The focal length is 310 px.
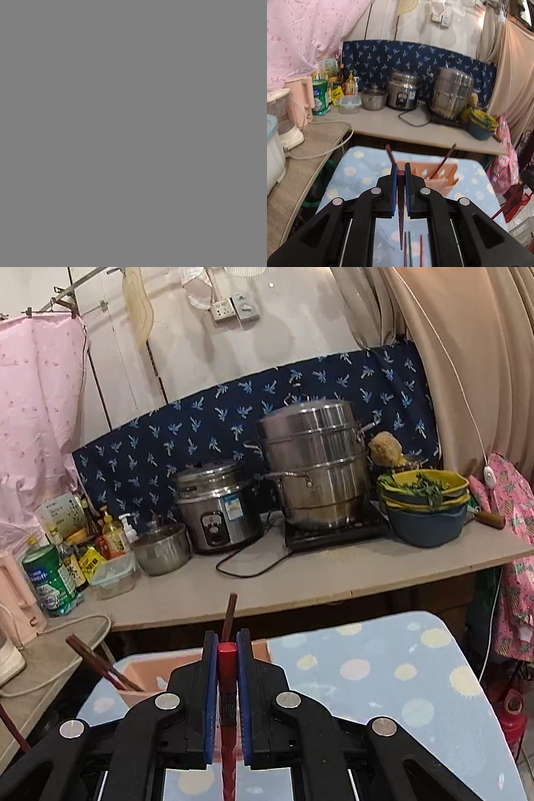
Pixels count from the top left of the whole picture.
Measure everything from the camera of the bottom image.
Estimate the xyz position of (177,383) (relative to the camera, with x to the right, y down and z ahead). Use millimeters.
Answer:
(-343, -628, 1126)

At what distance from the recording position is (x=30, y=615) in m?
0.629

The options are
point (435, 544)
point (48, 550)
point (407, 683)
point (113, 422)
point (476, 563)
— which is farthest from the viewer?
point (113, 422)

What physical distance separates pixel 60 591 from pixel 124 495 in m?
0.564

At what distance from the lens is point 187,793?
0.910 ft

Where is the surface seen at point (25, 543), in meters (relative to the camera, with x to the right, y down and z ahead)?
(-0.844, 0.011, 0.850)

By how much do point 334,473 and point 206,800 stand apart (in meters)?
0.710

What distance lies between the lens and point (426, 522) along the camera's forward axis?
25.38 inches

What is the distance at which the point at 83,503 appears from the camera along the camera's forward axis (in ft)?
3.415

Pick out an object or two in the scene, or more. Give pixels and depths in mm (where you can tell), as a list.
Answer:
- bright red chopstick [227, 767]
- tall stacked steel steamer pot [316, 463]: 737 mm
- small lidded steel pot [161, 549]: 884 mm
- steel rice cooker [217, 508]: 889 mm

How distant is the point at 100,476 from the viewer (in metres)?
1.183

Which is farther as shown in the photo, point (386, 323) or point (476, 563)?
point (386, 323)

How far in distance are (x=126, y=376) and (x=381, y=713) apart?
55.89 inches

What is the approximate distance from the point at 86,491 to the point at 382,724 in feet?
4.684

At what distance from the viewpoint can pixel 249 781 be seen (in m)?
0.288

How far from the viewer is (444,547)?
66.9cm

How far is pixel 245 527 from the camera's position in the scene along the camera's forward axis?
0.942m

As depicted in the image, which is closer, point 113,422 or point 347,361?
point 347,361
